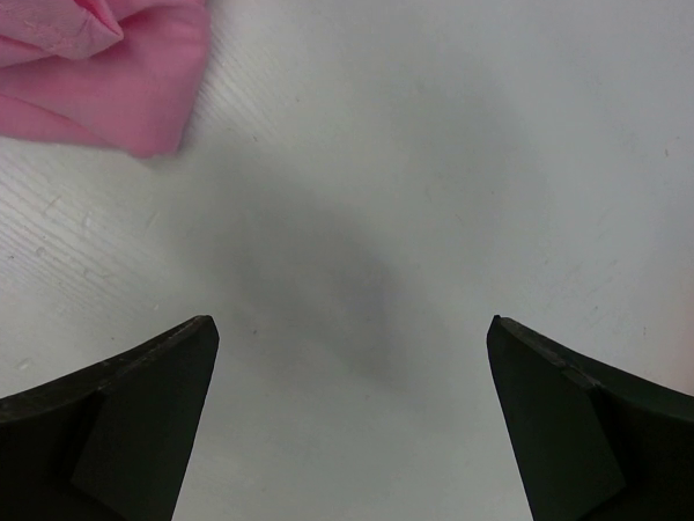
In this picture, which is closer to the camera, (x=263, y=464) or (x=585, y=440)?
(x=585, y=440)

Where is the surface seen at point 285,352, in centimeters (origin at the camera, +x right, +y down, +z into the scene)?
(-3.1, 4.6, 22.8)

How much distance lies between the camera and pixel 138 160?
0.608 feet

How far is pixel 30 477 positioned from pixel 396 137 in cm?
19.0

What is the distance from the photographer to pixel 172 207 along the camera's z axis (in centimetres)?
19.4

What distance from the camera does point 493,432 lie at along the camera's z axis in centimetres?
28.8

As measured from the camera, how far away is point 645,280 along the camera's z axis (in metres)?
0.298

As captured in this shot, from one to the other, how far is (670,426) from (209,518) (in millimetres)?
240

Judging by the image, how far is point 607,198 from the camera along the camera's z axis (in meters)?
0.270

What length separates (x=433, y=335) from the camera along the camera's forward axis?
0.254m

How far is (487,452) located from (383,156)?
0.661ft

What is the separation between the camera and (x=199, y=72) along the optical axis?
0.169 meters

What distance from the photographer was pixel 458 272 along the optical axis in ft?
0.816

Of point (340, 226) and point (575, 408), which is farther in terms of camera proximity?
point (340, 226)

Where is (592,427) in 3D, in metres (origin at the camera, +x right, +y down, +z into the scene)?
(0.045, 0.031, 0.082)

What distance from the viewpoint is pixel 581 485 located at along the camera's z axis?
0.087 metres

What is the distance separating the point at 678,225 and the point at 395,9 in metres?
0.234

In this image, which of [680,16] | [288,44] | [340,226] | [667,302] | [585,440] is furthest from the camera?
[667,302]

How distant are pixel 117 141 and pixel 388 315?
0.488 ft

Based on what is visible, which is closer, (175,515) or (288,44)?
(288,44)

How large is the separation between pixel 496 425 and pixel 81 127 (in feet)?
0.904

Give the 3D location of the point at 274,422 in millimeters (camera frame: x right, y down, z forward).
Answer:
(-38, 84, 236)

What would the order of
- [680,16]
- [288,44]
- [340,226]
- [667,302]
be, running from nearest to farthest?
[288,44]
[340,226]
[680,16]
[667,302]
